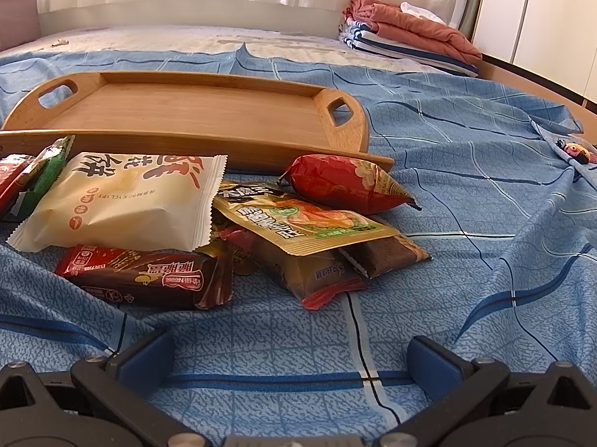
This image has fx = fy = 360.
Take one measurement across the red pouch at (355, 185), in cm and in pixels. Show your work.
Real size ≈ 8.6 cm
Endpoints: (286, 171), (411, 197)
Apparent size = √((411 − 286)² + (197 − 171)²) = 128 px
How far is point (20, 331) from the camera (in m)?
0.126
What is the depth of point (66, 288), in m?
0.139
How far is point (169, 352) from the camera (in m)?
0.128
